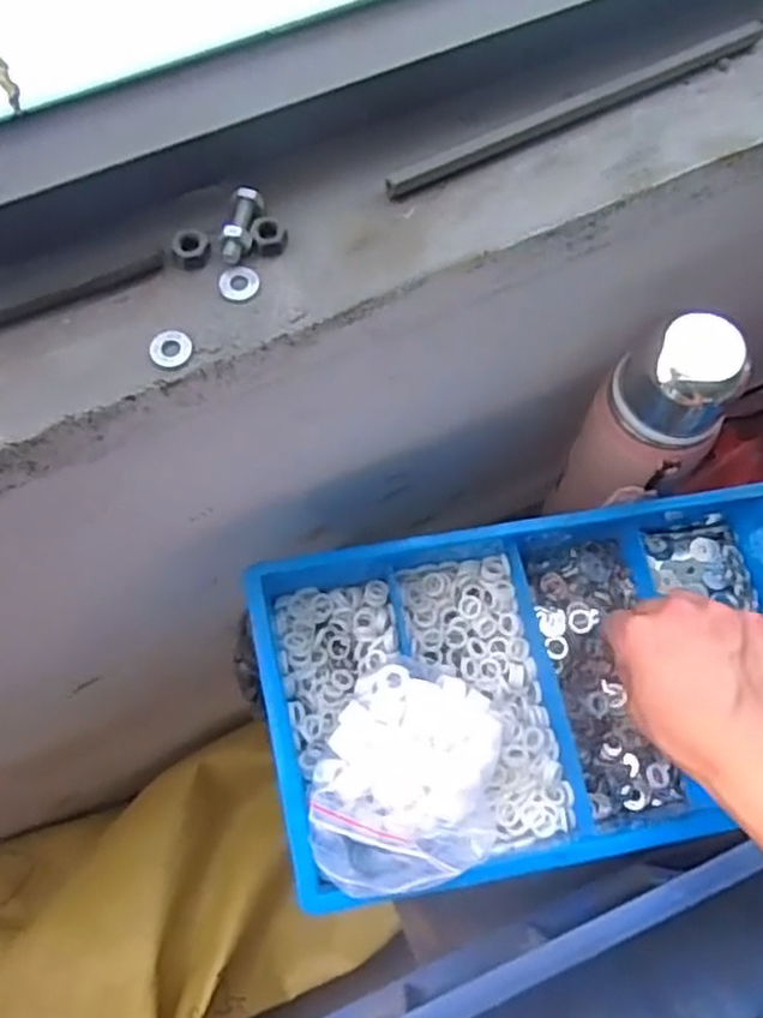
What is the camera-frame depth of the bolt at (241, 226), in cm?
37.2
